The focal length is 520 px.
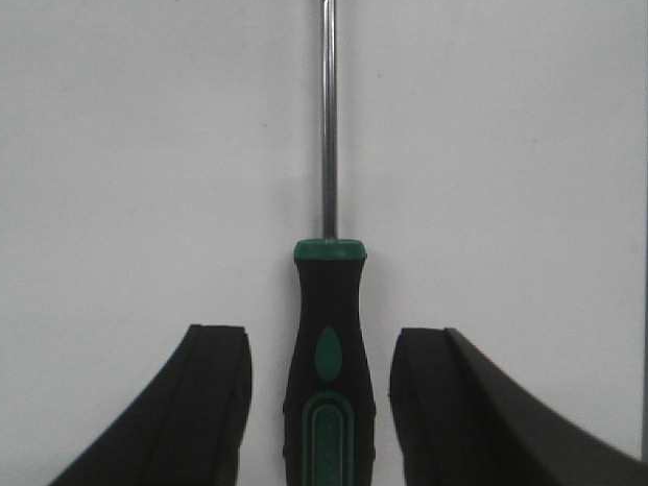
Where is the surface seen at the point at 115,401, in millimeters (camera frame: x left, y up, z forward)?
(81, -61, 203)

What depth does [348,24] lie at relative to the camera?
0.628ft

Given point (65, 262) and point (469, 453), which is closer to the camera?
point (469, 453)

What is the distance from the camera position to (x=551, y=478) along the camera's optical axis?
0.06 metres

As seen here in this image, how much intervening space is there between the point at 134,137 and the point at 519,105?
0.478 feet

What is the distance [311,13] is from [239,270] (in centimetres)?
10.1

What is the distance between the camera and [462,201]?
0.20 metres

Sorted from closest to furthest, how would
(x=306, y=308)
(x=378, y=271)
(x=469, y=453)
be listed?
(x=469, y=453)
(x=306, y=308)
(x=378, y=271)

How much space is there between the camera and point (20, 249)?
19.7 cm

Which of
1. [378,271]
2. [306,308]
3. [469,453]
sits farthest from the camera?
[378,271]

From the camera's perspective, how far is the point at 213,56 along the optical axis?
0.628 feet

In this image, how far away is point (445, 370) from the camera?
102 mm

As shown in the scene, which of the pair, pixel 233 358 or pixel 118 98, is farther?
pixel 118 98

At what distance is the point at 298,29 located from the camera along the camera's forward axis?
0.628 ft

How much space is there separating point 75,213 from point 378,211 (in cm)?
11.5

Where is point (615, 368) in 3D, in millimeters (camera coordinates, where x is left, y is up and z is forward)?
(-115, -50, 207)

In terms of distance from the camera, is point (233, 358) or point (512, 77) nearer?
point (233, 358)

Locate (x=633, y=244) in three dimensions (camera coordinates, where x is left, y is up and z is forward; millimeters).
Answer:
(-121, -1, 203)

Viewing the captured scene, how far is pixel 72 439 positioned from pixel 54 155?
0.11 m

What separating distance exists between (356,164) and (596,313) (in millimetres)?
111

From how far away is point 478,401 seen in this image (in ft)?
0.29

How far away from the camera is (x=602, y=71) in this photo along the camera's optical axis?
0.642ft

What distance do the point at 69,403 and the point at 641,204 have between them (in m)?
0.23
